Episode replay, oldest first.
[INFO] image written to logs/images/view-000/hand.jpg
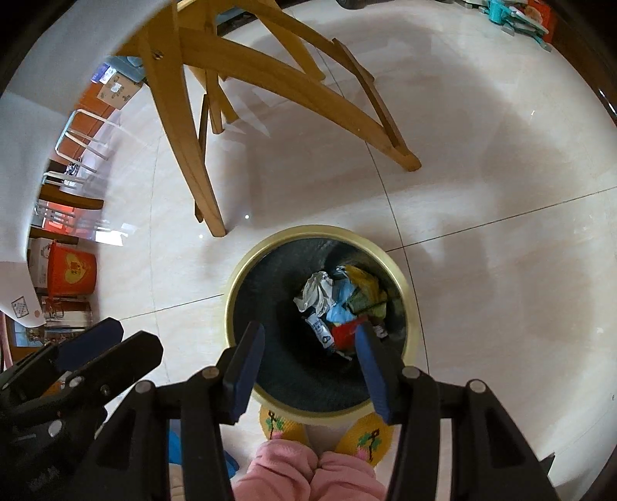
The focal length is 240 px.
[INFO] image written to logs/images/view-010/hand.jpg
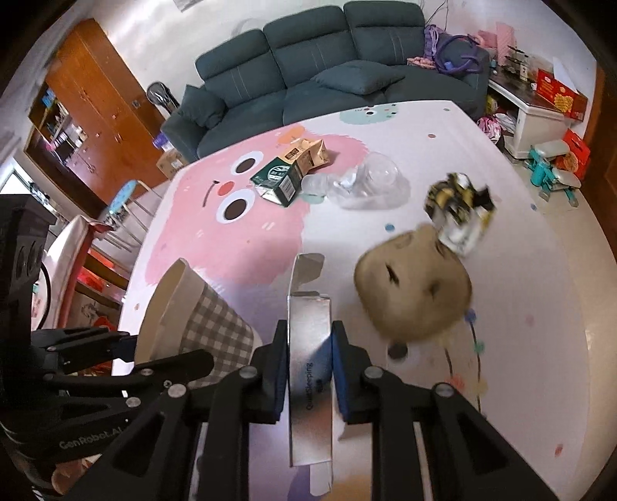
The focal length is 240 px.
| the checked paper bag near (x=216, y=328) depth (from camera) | 0.141 m |
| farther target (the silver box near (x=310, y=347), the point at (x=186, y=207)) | the point at (x=186, y=207) |
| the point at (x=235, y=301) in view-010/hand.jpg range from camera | 0.253 m |
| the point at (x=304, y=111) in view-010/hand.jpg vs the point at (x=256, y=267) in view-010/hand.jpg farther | the point at (x=304, y=111) in view-010/hand.jpg |
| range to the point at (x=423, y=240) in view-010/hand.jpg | 0.173 m |
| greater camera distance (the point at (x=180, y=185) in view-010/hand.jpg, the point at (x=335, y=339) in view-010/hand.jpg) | the point at (x=180, y=185) in view-010/hand.jpg |
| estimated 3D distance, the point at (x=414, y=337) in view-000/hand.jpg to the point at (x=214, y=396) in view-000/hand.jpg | 0.210 m |
